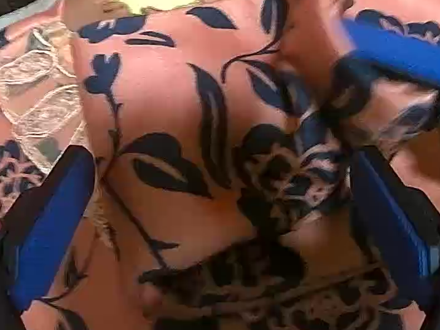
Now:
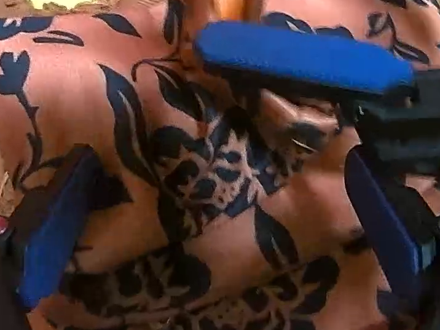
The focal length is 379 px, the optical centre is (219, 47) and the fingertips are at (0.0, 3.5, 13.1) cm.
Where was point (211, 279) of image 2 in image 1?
[305, 271]
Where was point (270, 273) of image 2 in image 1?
[364, 267]
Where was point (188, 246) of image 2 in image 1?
[284, 239]
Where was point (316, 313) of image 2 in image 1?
[404, 308]
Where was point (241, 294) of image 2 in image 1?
[334, 286]
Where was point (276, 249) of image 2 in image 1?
[370, 244]
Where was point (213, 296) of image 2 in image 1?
[307, 288]
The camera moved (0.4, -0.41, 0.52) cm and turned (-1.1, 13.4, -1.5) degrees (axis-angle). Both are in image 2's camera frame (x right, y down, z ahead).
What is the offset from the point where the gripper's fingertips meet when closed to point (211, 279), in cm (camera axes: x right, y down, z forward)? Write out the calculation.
Match in image 1: (305, 271)
Lens distortion: large, but it has little effect on this depth
Without the rotation = (305, 271) rotated by (1.1, -13.4, 1.5) degrees = (209, 257)
Parallax in y = 257 - 279 = -22 px
Pixels from centre = 257 - 47 = 210 px
Depth = (focal length × move down - pixels from centre × move ahead) / parallax = (379 × (-0.41) - 210 × 0.52) / (-22) = (-155.39 - 109.2) / (-22) = -264.59 / (-22) = 12.0 cm
Right of the camera ≈ -0.3 cm
Down from the camera ≈ 8.5 cm
From the fingertips = (right, down, depth) - fingertips = (-0.3, 8.5, 12.0) - (0.0, 3.5, 13.1) = (-0.3, 5.0, -1.1) cm
Is that point where the fingertips would close? no
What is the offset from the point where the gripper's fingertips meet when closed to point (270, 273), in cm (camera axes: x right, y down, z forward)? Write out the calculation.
Match in image 1: (364, 267)
Lens distortion: too large to triangulate
Estimated depth ≈ 12.2 cm
Right of the camera ≈ 1.9 cm
Down from the camera ≈ 8.4 cm
From the fingertips = (right, down, depth) - fingertips = (1.9, 8.4, 12.2) - (0.0, 3.5, 13.1) = (1.9, 4.9, -0.9) cm
Is that point where the fingertips would close? no
